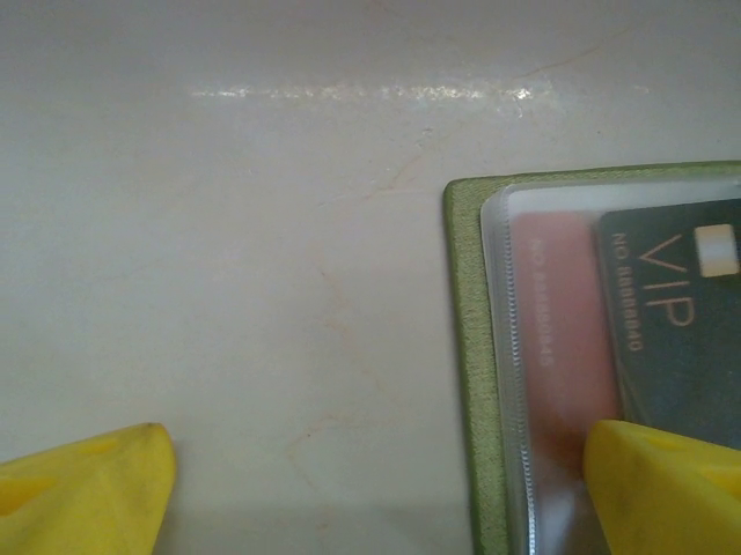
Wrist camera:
**Question:** Checking: how far is the red credit card located at <562, 315> from my camera right now?
**Answer:** 9.7 cm

**Question:** Find the left/right offset of the red credit card located at <562, 315> relative to the tips of the gripper.
**Answer:** Right: 3.9 cm

**Question:** Give the depth of the dark VIP card located at <669, 257> relative to the camera.
**Answer:** 9.7 cm

**Question:** You're trying to reach the dark VIP card located at <669, 257>. Move left or right?
**Answer:** Right

